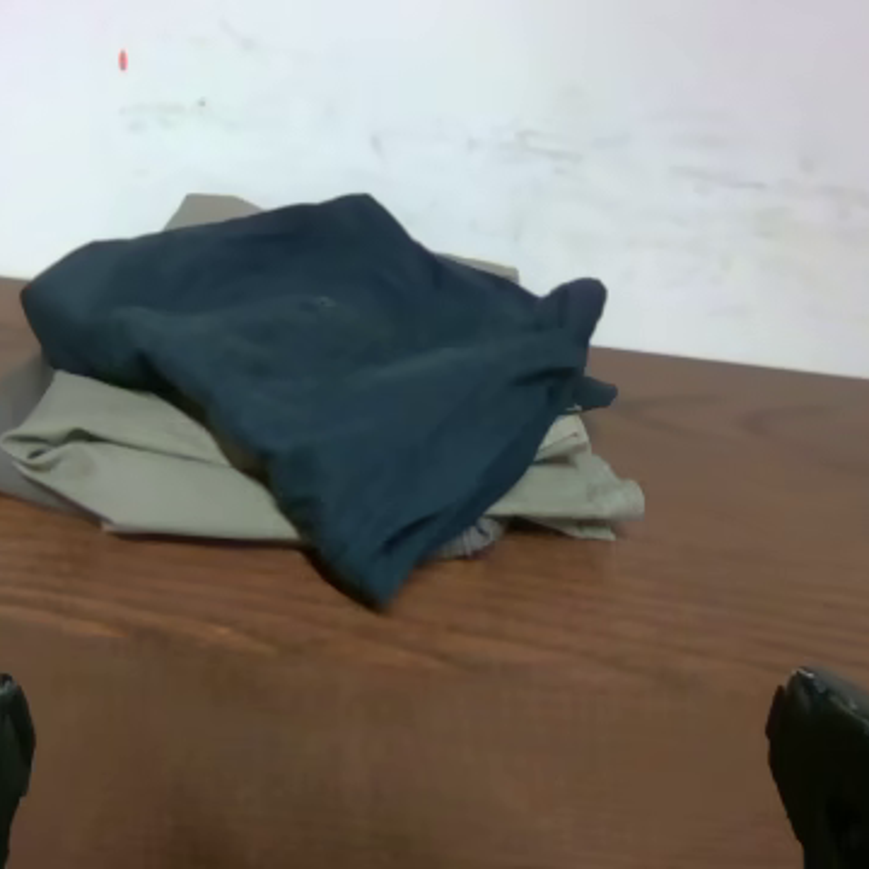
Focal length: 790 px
Say how far the tool tip is from the navy fabric at x=368, y=360. Answer in m. Answer in a sentence.
Answer: I estimate 0.312 m.
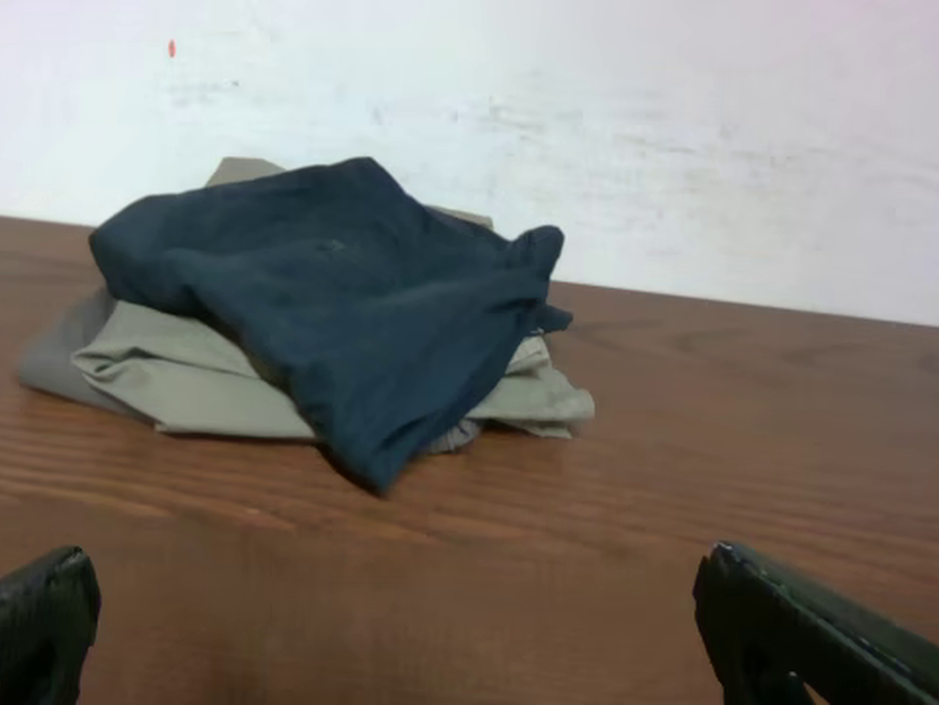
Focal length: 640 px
Say how far the tool tip is from the navy fabric at x=370, y=292. Answer in m. Answer in a sentence.
Answer: I estimate 0.312 m.
